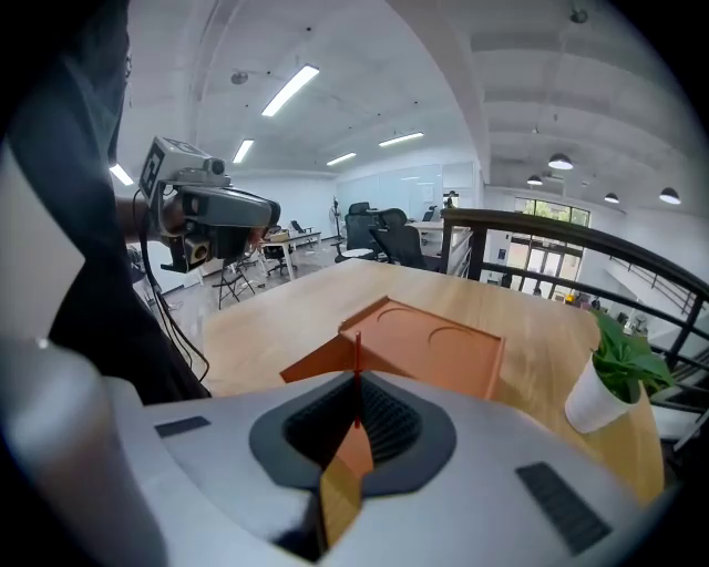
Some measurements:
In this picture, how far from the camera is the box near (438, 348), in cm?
23.6 centimeters
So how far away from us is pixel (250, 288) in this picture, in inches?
104.9 inches
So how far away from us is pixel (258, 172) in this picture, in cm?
422.0 centimeters
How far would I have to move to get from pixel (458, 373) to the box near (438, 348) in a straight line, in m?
0.052 meters
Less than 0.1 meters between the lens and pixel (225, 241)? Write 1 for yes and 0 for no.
0
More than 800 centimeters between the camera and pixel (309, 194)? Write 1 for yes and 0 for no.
0
